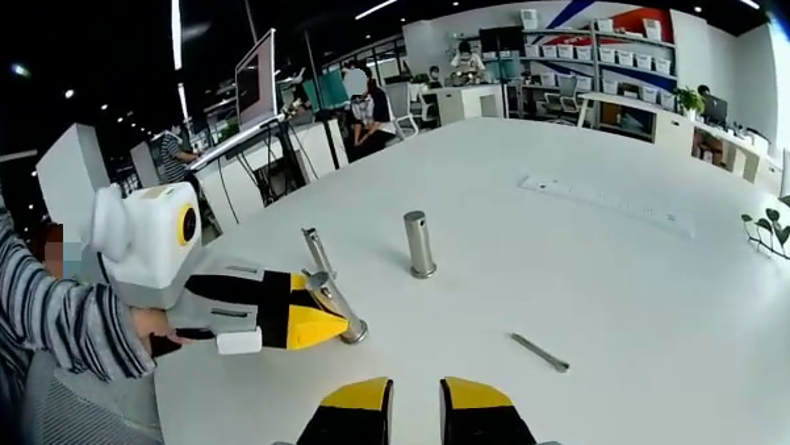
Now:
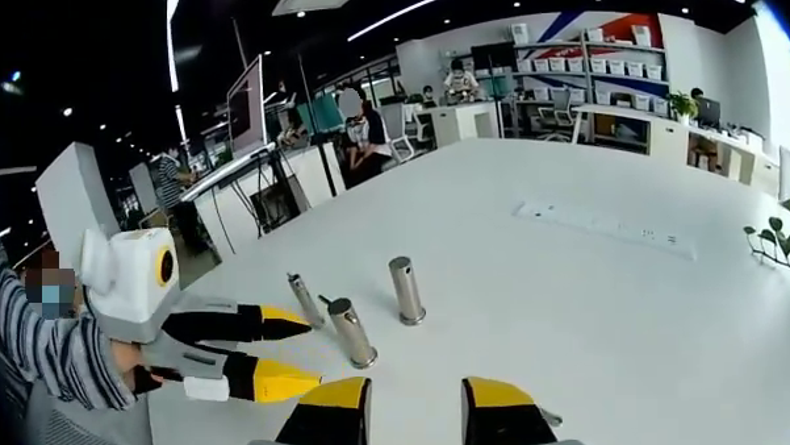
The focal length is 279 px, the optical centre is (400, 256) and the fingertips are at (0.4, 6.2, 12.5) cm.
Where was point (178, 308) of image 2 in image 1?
[200, 270]
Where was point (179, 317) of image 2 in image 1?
[201, 278]
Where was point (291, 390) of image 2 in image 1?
[320, 335]
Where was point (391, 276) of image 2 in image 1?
[405, 229]
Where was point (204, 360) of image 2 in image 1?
[235, 313]
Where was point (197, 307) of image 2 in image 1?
[220, 270]
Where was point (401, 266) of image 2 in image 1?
[415, 219]
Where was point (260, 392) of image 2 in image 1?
[293, 340]
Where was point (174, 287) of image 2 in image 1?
[196, 246]
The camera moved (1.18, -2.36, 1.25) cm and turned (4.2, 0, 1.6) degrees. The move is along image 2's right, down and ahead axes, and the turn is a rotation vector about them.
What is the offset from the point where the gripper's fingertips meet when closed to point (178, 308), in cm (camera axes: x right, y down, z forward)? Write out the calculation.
Same point in image 1: (200, 270)
Lens distortion: too large to triangulate
Depth by eye ≈ 16.9 cm
Right of the camera ≈ -18.0 cm
Down from the camera ≈ 4.2 cm
Offset = (right, down, depth) - fingertips = (-18.0, 4.2, 16.9) - (0.4, 6.2, 12.5) = (-18.4, -2.0, 4.4) cm
Would the fingertips close on that exact spot? no
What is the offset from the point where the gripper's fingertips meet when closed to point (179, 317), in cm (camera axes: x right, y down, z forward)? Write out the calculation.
Same point in image 1: (201, 278)
Lens distortion: too large to triangulate
Depth by eye ≈ 16.4 cm
Right of the camera ≈ -17.5 cm
Down from the camera ≈ 4.9 cm
Offset = (right, down, depth) - fingertips = (-17.5, 4.9, 16.4) - (0.4, 6.2, 12.5) = (-17.9, -1.3, 3.9) cm
Would the fingertips close on that exact spot? no
